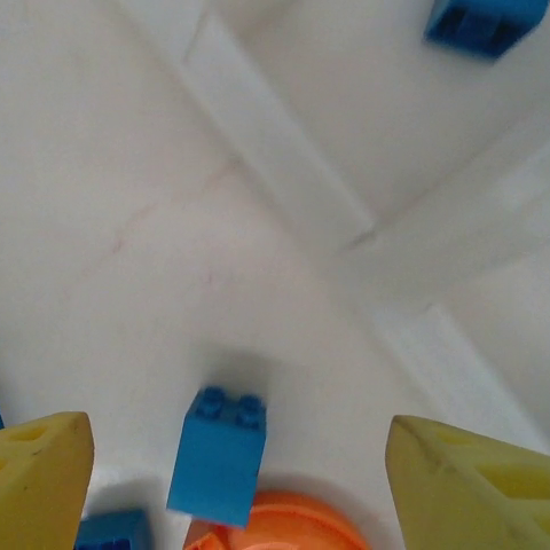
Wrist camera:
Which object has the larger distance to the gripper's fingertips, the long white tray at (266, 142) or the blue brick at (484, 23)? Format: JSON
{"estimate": "blue brick"}
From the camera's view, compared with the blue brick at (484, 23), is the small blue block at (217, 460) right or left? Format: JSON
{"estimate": "left"}
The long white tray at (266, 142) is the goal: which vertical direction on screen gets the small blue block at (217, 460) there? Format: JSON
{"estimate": "up"}
